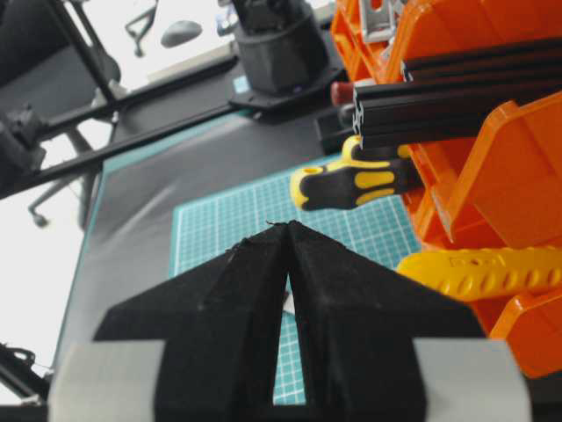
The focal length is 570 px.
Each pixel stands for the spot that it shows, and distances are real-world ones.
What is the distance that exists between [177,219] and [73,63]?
57.02 inches

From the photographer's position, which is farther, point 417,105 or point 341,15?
point 341,15

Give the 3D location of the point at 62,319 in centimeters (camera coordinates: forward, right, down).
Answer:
(62.0, -23.4, 10.9)

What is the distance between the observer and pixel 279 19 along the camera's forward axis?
72.5 centimetres

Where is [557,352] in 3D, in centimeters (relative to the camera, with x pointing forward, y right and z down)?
(25.0, 12.3, 5.8)

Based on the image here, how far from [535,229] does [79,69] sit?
1873 millimetres

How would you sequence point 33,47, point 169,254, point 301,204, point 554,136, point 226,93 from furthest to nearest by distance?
point 33,47 > point 226,93 > point 169,254 > point 301,204 > point 554,136

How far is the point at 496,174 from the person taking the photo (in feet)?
0.614

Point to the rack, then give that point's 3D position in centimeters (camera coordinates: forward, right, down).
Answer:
[491,176], at (18.7, 7.0, -1.4)

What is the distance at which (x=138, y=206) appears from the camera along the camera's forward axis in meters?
0.730

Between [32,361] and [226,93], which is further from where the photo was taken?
[226,93]

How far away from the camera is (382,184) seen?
0.346 meters

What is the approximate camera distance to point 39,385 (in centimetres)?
54.9

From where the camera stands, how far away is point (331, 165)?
35.0 cm

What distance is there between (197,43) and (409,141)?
1.013 m

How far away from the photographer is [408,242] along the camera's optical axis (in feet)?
1.770

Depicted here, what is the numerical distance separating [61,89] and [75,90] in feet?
0.233

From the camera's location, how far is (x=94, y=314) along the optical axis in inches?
24.20
